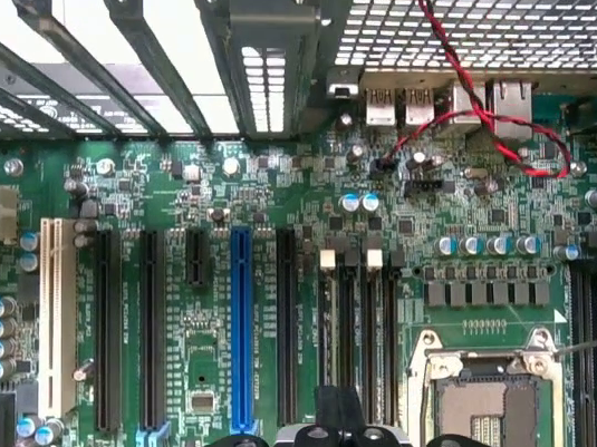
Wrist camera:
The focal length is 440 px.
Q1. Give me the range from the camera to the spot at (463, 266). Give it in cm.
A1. 21.2 cm

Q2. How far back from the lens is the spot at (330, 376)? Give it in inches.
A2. 8.1 in

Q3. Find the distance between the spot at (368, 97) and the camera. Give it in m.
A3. 0.198 m

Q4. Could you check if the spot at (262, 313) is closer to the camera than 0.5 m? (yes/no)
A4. Yes

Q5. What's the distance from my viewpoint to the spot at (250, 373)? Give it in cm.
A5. 19.9 cm

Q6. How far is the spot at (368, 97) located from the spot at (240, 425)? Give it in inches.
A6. 6.2 in

